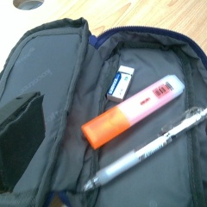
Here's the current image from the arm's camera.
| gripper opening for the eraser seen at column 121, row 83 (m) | 0.017 |
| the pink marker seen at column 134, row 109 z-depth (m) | 0.181 |
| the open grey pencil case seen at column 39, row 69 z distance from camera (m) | 0.199 |
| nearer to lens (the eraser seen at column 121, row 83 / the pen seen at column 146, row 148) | pen |
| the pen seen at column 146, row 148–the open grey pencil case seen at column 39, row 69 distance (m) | 0.137 |
